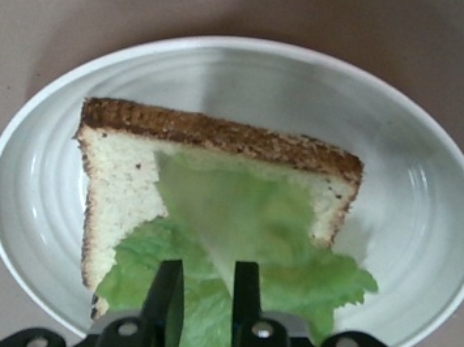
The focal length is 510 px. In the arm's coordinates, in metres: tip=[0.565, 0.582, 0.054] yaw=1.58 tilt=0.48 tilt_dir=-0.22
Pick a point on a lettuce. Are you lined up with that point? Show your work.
Lettuce: pixel (232, 217)
Spot straight below the gripper: (217, 260)
Gap right in the picture ≈ 0.003 m
Gap up in the picture ≈ 0.008 m
Picture right, in the arm's axes = (cos(yaw), sin(yaw)) = (cos(1.58), sin(1.58)) = (-0.009, 1.000)
Picture up, in the arm's axes = (-sin(yaw), cos(yaw)) = (-1.000, -0.009)
Move = gap right · picture right + gap up · picture up = 0.003 · (-0.009, 1.000) + 0.008 · (-1.000, -0.009) = (-0.008, 0.003) m
New position = tip + move = (0.565, 0.582) + (-0.008, 0.003) = (0.557, 0.585) m
Length of the move = √((-0.008)² + 0.003²) = 0.009 m
Lined up (within 0.02 m)? 0.009 < 0.02, so yes
